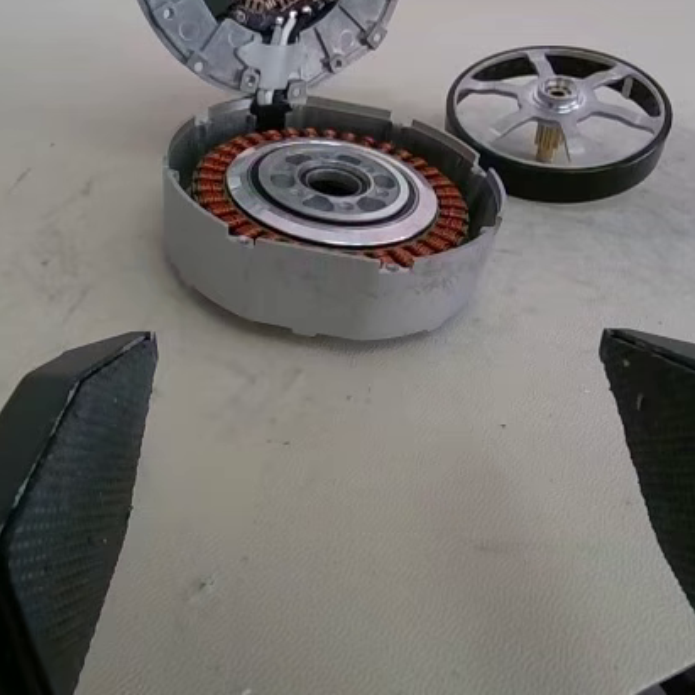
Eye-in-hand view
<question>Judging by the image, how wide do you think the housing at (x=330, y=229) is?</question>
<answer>About 8.6 cm</answer>
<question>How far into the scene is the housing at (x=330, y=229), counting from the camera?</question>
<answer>About 17.1 cm</answer>
